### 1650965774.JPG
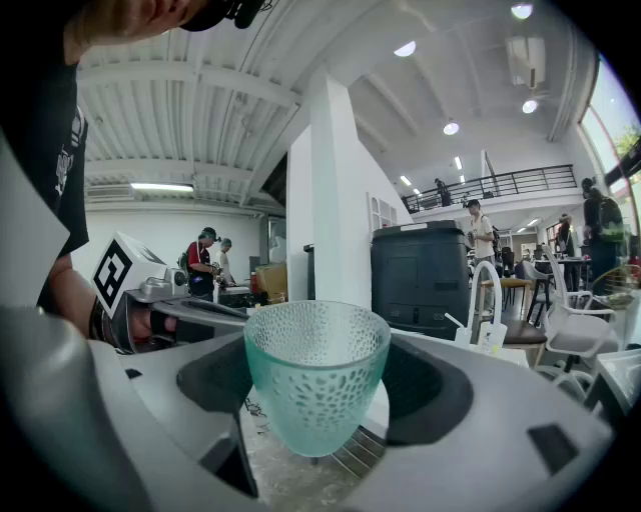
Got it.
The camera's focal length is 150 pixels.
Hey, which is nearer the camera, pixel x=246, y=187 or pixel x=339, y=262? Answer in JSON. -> {"estimate": "pixel x=339, y=262"}
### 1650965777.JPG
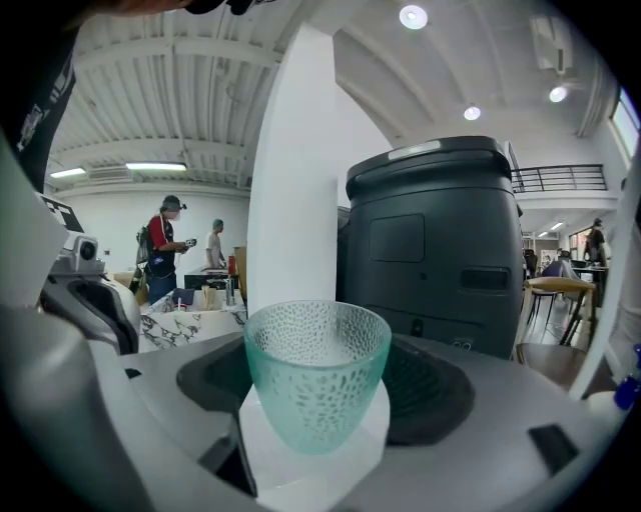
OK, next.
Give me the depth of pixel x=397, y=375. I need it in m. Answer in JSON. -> {"estimate_m": 0.06}
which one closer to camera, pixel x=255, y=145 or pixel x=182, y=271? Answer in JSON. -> {"estimate": "pixel x=255, y=145"}
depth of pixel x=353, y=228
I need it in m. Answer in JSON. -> {"estimate_m": 0.49}
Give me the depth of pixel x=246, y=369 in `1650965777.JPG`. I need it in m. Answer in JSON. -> {"estimate_m": 0.07}
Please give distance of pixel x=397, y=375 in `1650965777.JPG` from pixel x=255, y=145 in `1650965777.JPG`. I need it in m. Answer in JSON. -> {"estimate_m": 2.64}
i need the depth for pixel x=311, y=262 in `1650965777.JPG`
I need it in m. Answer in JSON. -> {"estimate_m": 0.42}
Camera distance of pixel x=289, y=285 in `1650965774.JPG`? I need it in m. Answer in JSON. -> {"estimate_m": 1.58}
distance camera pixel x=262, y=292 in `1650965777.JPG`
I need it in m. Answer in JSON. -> {"estimate_m": 0.34}
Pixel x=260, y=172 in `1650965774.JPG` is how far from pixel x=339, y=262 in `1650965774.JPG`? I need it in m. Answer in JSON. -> {"estimate_m": 2.30}
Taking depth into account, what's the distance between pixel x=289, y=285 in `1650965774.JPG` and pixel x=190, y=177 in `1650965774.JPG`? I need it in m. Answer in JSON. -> {"estimate_m": 2.47}
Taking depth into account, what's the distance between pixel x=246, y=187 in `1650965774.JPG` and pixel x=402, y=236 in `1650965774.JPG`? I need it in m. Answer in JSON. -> {"estimate_m": 2.89}
